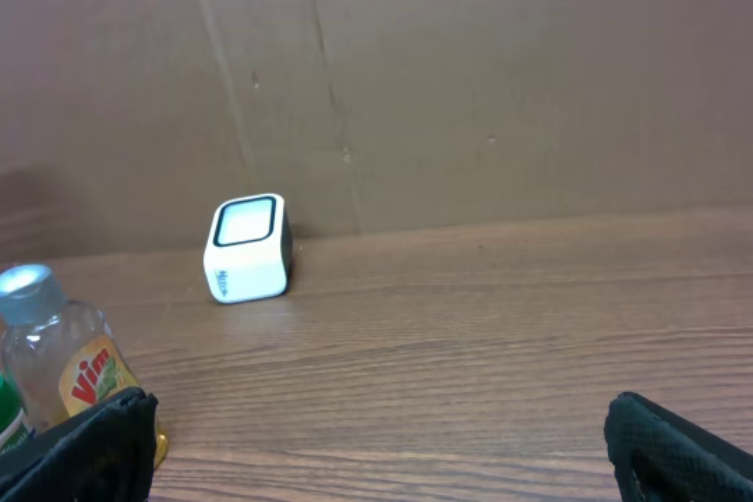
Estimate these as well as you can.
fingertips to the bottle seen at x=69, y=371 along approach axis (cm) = 14
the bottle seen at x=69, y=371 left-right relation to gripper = left
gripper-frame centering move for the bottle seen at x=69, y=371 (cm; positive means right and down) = (-19, 11)
